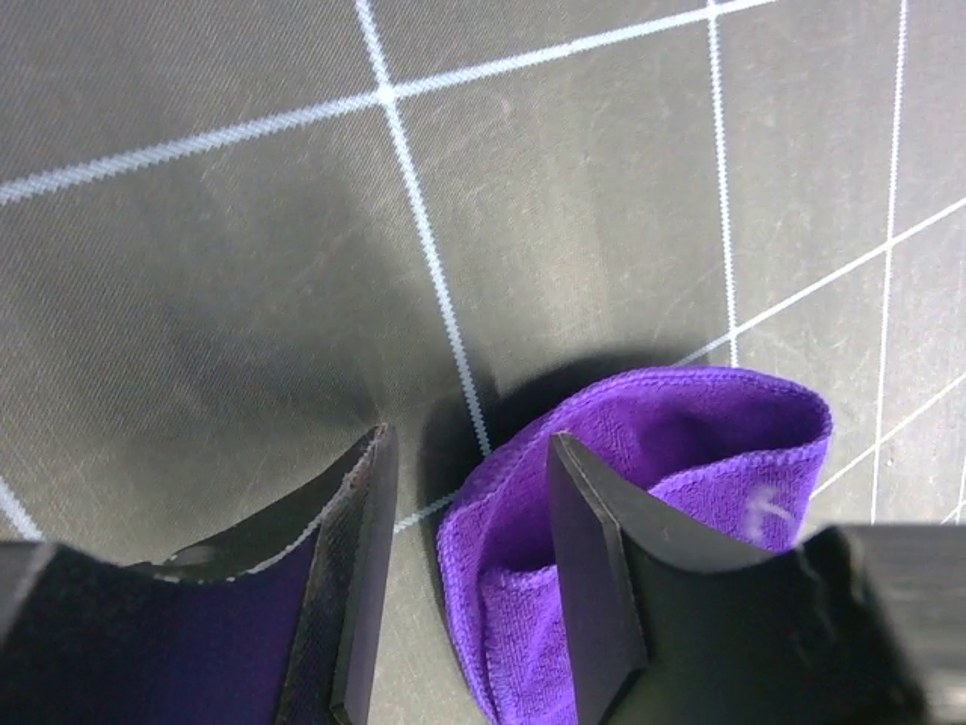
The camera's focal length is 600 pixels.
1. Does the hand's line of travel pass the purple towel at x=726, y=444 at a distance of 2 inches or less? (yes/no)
no
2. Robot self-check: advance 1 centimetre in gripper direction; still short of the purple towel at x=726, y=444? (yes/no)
yes
